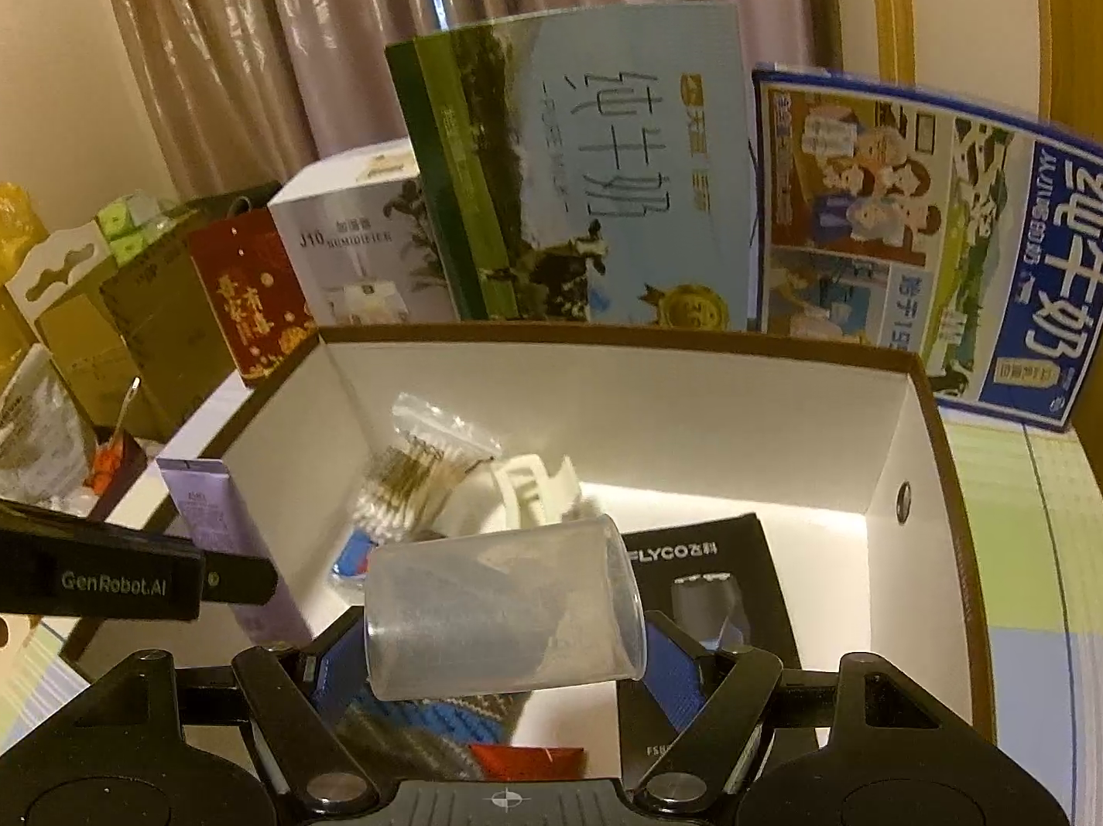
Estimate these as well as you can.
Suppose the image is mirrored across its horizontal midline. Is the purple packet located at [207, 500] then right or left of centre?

left

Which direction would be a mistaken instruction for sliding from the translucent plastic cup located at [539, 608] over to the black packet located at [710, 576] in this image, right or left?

left

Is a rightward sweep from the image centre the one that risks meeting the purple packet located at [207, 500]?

no

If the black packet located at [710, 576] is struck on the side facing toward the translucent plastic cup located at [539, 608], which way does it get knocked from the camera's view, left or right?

right

